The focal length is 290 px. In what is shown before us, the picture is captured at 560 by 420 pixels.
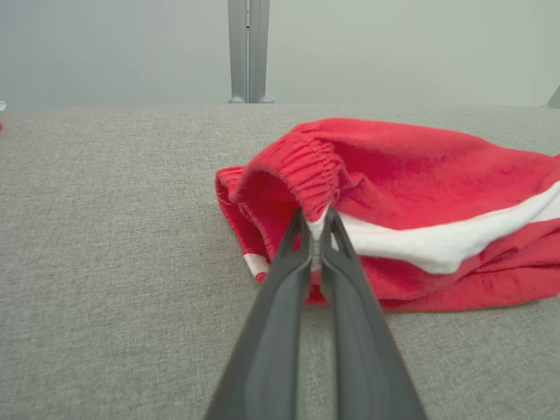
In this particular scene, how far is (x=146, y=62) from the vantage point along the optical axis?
54.3cm

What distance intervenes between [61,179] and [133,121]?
98 millimetres

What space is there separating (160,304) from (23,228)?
0.335ft

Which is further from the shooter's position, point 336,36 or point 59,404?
point 336,36

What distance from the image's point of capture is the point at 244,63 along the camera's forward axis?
0.578 metres

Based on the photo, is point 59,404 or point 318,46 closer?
point 59,404

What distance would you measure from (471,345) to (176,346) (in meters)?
0.149

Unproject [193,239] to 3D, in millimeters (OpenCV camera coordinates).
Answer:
(-51, 17, 177)

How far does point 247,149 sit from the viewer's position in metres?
0.250

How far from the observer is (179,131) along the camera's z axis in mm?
267

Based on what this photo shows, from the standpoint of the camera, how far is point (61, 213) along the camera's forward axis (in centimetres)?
18.5

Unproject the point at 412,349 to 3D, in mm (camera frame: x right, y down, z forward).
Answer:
(67, 71, 140)

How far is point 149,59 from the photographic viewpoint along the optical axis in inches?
21.26

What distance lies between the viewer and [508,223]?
14.7cm

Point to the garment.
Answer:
(447, 199)

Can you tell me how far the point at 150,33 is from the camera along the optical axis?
20.11 inches

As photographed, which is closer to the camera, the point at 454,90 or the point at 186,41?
the point at 186,41

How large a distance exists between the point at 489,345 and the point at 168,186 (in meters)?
0.221
